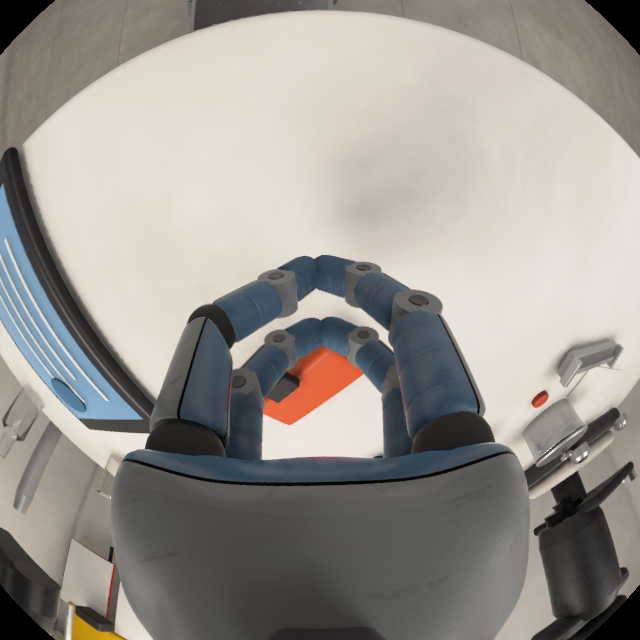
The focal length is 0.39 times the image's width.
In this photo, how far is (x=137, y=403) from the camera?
0.272 m

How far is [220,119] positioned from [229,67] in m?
0.044

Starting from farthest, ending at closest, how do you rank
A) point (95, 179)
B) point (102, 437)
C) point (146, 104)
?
point (102, 437) → point (95, 179) → point (146, 104)

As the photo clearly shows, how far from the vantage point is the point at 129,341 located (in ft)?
0.783

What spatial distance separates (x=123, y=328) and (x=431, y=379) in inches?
12.14

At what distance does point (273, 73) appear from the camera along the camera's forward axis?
11.1 centimetres

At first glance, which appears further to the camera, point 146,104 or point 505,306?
point 505,306

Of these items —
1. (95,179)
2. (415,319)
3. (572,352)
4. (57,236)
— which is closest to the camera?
(415,319)

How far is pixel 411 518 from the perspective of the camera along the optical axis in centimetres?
2.4

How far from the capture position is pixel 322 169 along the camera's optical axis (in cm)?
15.5

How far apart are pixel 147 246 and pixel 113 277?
2.49 inches

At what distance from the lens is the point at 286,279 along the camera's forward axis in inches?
3.90

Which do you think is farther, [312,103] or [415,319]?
[312,103]

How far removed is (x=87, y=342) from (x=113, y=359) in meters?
0.045

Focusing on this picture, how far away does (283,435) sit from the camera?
0.343 metres

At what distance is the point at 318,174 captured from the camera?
15.7 centimetres

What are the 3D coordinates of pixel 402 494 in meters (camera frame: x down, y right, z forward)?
(0.024, 0.011, 0.027)

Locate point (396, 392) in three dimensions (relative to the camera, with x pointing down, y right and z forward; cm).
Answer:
(2.9, 3.1, 9.5)

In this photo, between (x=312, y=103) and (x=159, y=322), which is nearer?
(x=312, y=103)

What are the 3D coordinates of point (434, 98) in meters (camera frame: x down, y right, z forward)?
(-0.163, 0.084, 0.118)

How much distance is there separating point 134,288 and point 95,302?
0.247ft

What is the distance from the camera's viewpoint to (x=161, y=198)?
15.7 cm

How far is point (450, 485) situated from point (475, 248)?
0.218m
